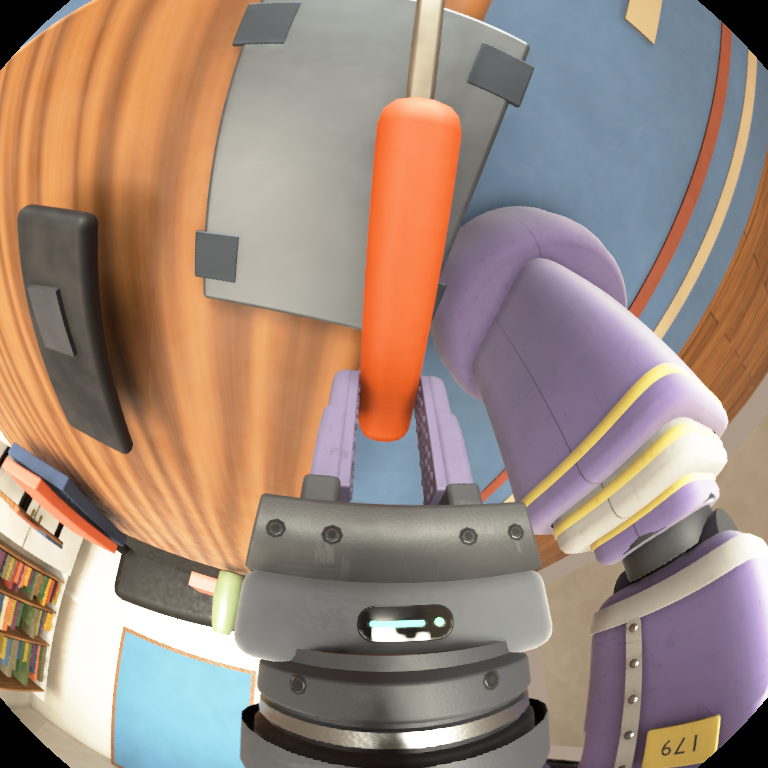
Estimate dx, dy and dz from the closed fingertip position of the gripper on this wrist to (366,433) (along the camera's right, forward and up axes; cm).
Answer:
(-1.0, 0.4, -2.1)

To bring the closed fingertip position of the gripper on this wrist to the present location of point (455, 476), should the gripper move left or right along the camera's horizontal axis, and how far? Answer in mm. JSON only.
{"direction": "right", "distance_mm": 20}

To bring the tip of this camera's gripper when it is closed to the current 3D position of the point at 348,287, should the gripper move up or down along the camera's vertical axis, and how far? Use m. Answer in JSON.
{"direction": "up", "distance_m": 0.056}

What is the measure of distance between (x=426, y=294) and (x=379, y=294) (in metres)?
0.015

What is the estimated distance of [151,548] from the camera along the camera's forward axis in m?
1.348

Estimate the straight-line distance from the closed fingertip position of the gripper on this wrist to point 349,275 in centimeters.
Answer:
6.9

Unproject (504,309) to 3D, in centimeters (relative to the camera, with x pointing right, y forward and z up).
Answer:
(19.1, 43.7, 11.8)

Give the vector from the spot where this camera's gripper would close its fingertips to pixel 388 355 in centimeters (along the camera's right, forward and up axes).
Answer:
(0.0, -2.6, 1.2)

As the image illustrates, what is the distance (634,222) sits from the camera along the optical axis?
0.482 metres

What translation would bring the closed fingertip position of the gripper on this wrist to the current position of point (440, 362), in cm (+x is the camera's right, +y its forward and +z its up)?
(14.6, 63.9, 5.8)

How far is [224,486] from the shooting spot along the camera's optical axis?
0.322 m

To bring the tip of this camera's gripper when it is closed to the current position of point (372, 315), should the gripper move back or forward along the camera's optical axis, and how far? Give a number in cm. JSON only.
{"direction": "back", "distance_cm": 3.3}

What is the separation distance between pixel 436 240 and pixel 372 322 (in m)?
0.035

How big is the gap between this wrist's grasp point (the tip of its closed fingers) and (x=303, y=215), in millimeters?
98

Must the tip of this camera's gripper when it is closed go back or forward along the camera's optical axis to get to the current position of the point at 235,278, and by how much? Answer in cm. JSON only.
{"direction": "forward", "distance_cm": 2.2}

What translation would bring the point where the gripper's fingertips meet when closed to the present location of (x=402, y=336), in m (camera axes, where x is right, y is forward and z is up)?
(0.004, -0.031, 0.018)

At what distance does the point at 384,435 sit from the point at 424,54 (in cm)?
15.0

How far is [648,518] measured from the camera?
7.12 inches

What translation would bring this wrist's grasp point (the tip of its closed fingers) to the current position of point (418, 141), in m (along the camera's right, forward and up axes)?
(0.007, -0.070, 0.065)

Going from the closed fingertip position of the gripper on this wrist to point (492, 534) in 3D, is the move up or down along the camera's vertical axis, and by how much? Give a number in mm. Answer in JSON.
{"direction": "down", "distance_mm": 35}
